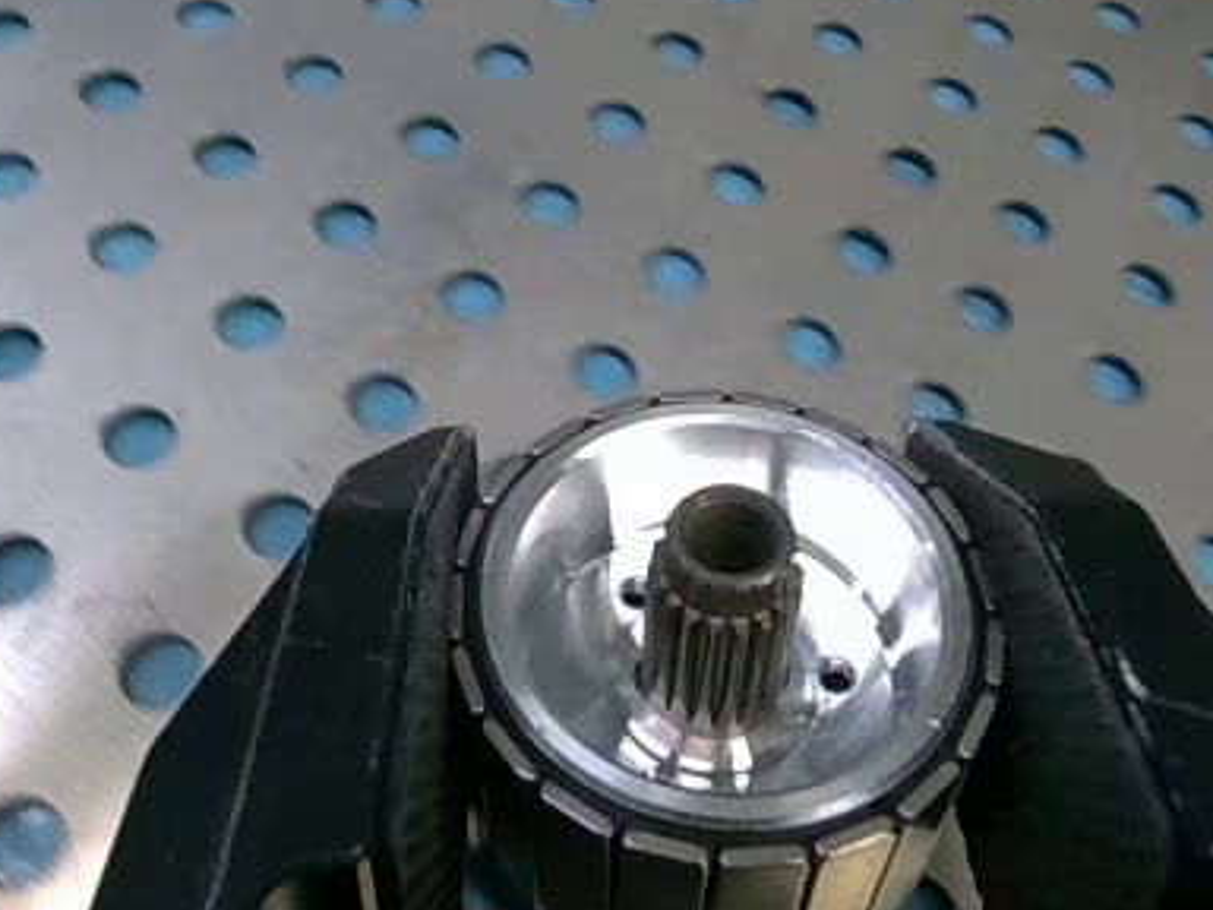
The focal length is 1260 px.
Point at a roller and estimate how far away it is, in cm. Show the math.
Pixel: (718, 668)
Opposite edges: (463, 715), (1000, 658)
Apparent span = √((1000 − 463)² + (715 − 658)²) = 540 px
True span ≈ 3.4 cm
Distance = focal length × true span ÷ apparent span = 1260 × 3.4 ÷ 540 = 7.9 cm
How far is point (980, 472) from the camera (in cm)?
8.6
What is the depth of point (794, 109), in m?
0.164
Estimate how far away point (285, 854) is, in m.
0.058
